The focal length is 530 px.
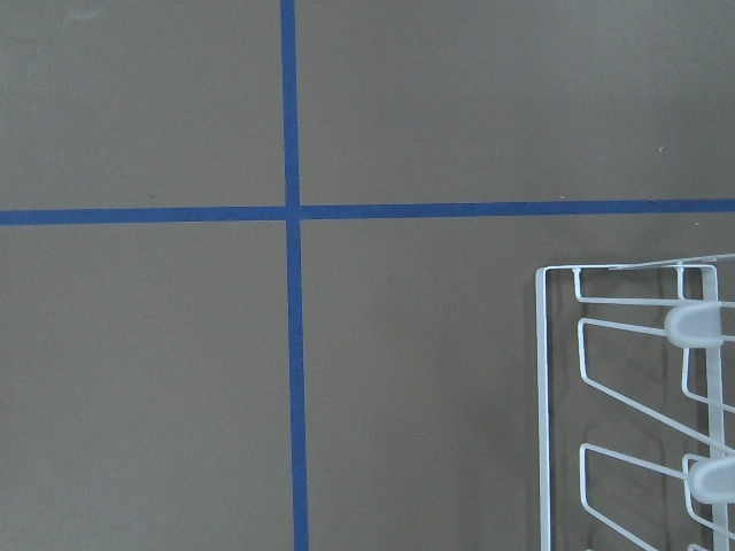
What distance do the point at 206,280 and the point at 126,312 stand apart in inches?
2.31

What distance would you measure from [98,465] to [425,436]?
228mm

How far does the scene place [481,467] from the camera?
384mm

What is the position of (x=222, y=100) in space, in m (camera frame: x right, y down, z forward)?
(-0.104, -0.127, 0.382)

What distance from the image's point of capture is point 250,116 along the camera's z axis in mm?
383

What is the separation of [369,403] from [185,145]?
22.6 cm

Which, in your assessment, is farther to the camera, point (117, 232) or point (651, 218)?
point (651, 218)

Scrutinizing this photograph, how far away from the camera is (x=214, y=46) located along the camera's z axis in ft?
1.25

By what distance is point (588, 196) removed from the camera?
398mm

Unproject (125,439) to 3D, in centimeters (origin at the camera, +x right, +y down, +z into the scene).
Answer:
(-16.8, 11.2, 36.9)

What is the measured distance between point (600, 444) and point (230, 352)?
27.6 cm

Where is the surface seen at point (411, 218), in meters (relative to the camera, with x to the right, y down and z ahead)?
(0.032, -0.043, 0.388)

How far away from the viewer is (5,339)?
36.6 centimetres

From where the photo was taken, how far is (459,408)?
38.5cm

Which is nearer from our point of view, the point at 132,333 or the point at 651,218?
the point at 132,333

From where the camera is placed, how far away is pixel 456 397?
0.39 metres

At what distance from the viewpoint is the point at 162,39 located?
0.38 metres

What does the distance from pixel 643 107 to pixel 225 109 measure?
1.024 feet

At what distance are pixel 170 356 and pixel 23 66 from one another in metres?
0.23

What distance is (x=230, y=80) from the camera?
38.2 cm

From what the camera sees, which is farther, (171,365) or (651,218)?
(651,218)
